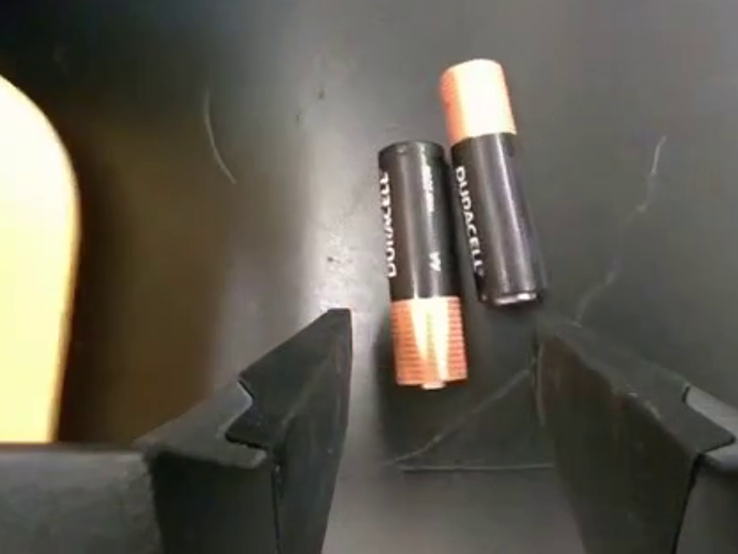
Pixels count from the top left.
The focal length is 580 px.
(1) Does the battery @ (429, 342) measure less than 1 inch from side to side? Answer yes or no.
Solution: yes
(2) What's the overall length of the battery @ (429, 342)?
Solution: roughly 1.9 inches
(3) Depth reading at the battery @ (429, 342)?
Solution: roughly 4.3 inches
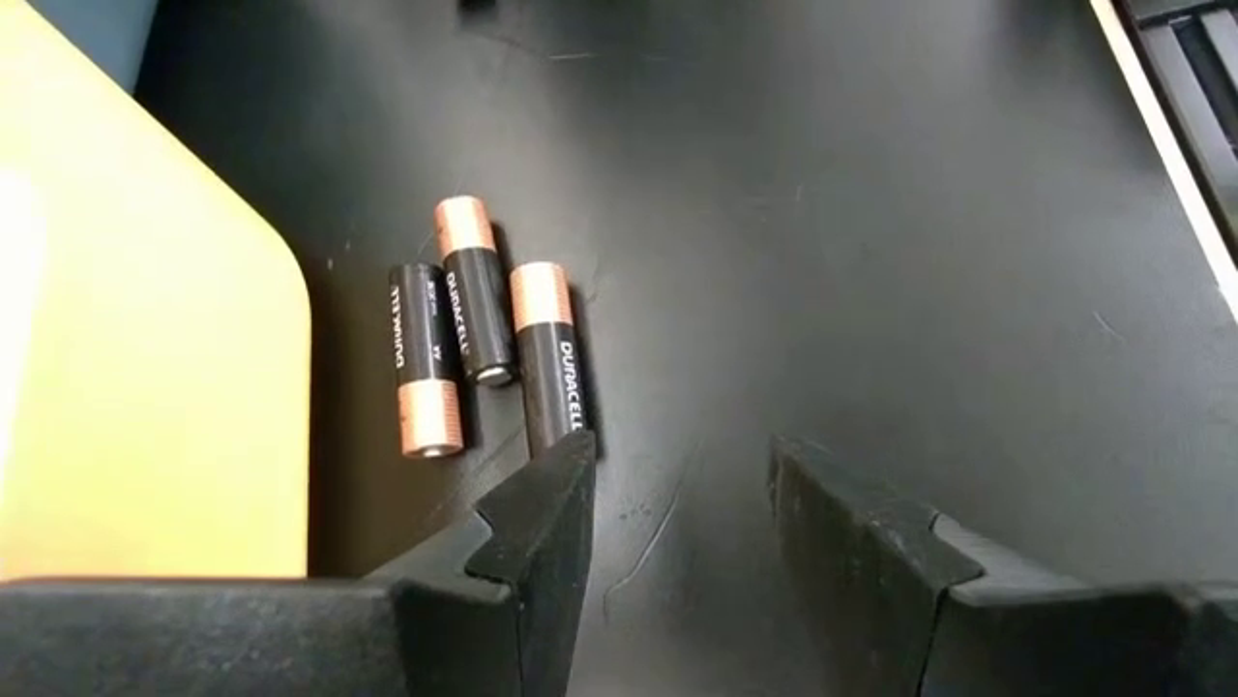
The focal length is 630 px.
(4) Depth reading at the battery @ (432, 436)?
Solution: roughly 5.8 inches
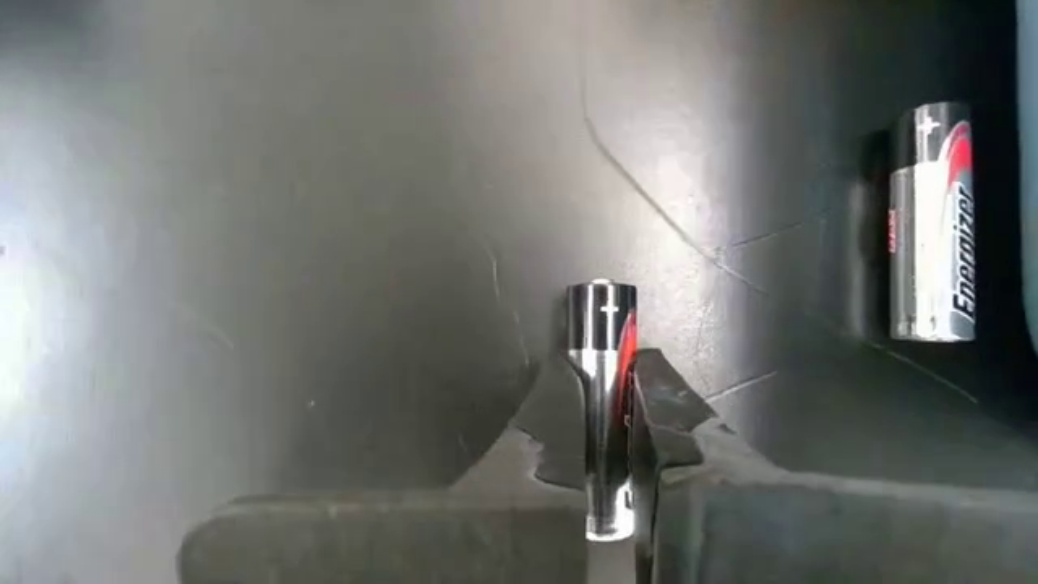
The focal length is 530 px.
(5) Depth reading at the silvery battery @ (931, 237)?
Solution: roughly 4.2 inches
